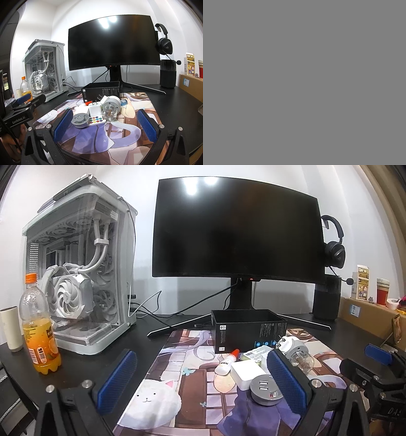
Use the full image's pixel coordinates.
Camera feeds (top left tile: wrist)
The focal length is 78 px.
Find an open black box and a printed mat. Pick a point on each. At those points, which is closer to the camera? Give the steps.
Open black box: pixel (101, 91), depth ≈ 32.4 cm
Printed mat: pixel (127, 127), depth ≈ 18.6 cm
Depths: 18.6 < 32.4
Closer: printed mat
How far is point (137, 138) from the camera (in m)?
0.14
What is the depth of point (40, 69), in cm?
47.6
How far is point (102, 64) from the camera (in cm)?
44.7
